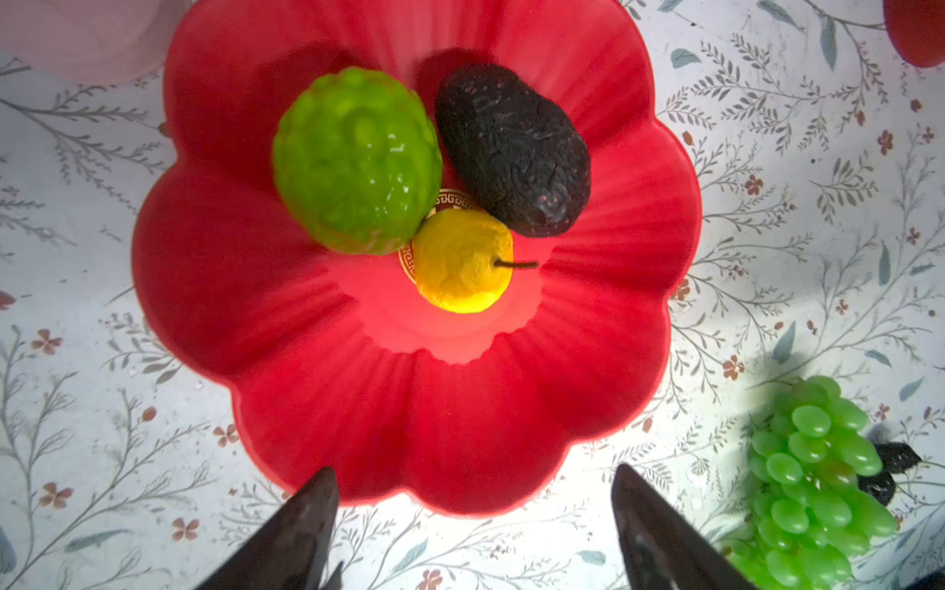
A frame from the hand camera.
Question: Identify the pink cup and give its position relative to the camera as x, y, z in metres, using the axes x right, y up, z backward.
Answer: (-0.160, 0.099, -0.138)

